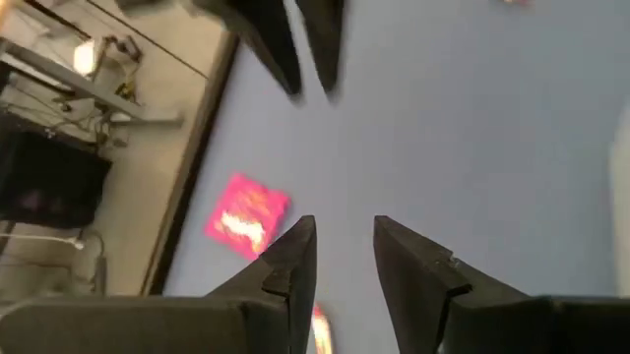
**I'm aiming for the magenta square packet: left or right from here?**
It's left for the magenta square packet.

**Question for the scene: gripper goes 400 mm ahead in its facing direction — is the magenta square packet still beyond it? Answer yes or no.**
No

